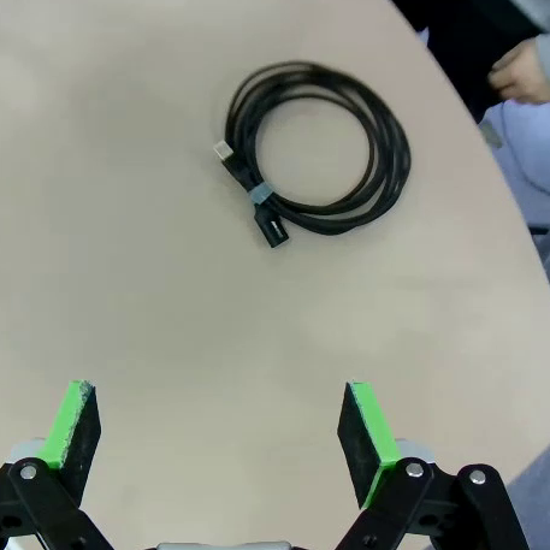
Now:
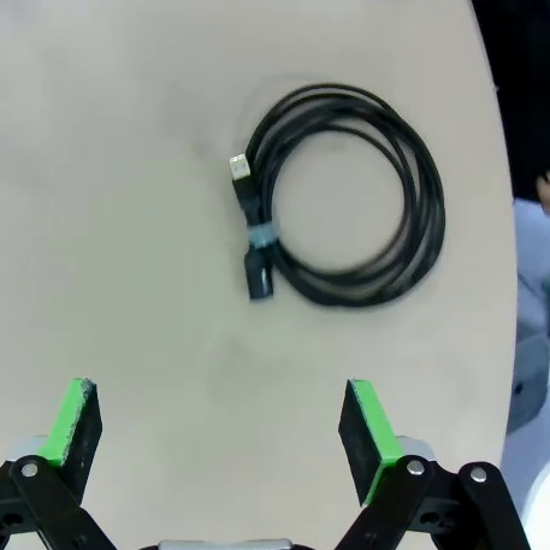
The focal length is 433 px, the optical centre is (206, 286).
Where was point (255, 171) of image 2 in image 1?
[237, 148]
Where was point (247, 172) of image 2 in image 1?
[230, 152]
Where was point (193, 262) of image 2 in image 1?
[216, 236]
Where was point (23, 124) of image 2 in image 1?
[51, 180]
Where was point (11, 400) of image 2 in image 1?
[107, 402]
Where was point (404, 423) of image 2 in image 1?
[450, 312]
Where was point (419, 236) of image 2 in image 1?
[387, 151]
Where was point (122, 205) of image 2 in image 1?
[147, 212]
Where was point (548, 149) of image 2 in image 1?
[483, 48]
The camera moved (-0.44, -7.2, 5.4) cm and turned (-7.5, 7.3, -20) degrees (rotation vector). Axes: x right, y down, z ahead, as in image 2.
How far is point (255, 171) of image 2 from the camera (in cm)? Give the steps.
Same point in image 1: (237, 148)
Lens distortion: small
Corrected for the turn = (237, 148) rotated by (7.5, -7.3, 20) degrees = (240, 95)
Disparity in y = 95 − 171 = -76 px
Pixels from centre = 95 − 286 = -191 px
Depth = (focal length × move down − pixels from centre × move ahead) / disparity = (433 × (-7.2) − (-191) × 5.4) / (-76) = (-3117.6 − (-1031.4)) / (-76) = -2086.2 / (-76) = 27.4 cm
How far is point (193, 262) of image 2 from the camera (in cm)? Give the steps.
Same point in image 1: (216, 236)
Lens distortion: small
Corrected for the turn = (216, 236) rotated by (7.5, -7.3, 20) degrees = (188, 175)
Disparity in y = 175 − 262 = -87 px
Pixels from centre = 175 − 286 = -111 px
Depth = (focal length × move down − pixels from centre × move ahead) / disparity = (433 × (-7.2) − (-111) × 5.4) / (-87) = (-3117.6 − (-599.4)) / (-87) = -2518.2 / (-87) = 28.9 cm
